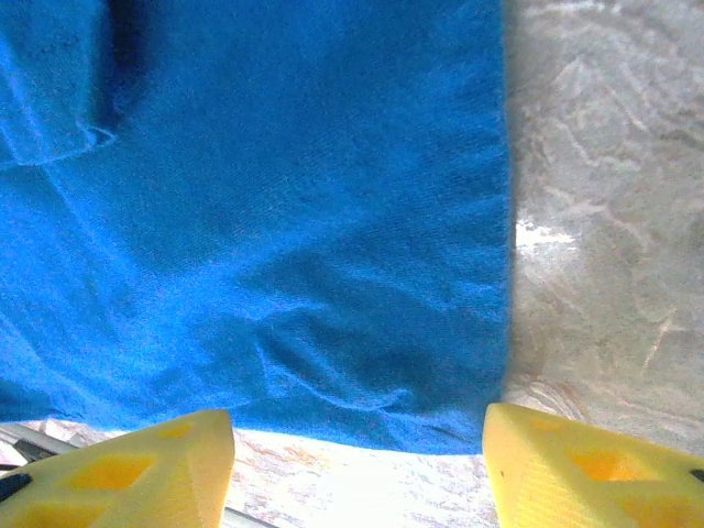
[request] Along the viewing direction, how far away is the blue t-shirt at pixel [276, 220]?
[reply] 0.098 metres
[request] What depth does the camera see the surface at [629, 188] at?
[reply] 0.067 metres
[request] Kindly provide the distance between the blue t-shirt at pixel [276, 220] and the surface at [576, 292].
[reply] 0.064 metres
[request] If you measured from the camera, would the surface at [563, 230] or the surface at [32, 92] be closer?
[reply] The surface at [563, 230]
[request] I want to know how far the surface at [576, 292] is from the camera.
[reply] 0.080 metres
[request] Depth to the surface at [419, 179], please.
[reply] 0.080 metres
[request] Does the gap between the lens and the surface at [383, 472] exceed 0.2 metres? True or false?
[reply] False
